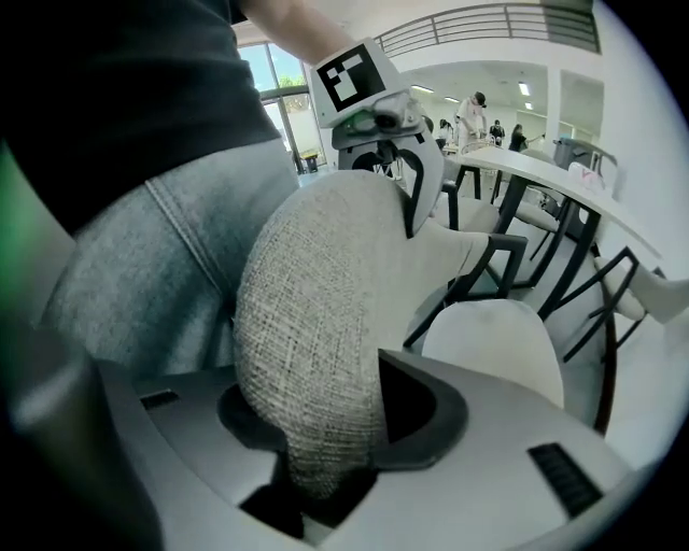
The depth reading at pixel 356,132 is 13.6 cm.
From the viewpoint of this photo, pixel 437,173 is 12.1 cm away.
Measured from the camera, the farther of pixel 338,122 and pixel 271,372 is pixel 338,122.
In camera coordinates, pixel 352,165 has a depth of 15.8 cm.
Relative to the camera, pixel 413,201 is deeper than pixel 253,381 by 8.8 cm.
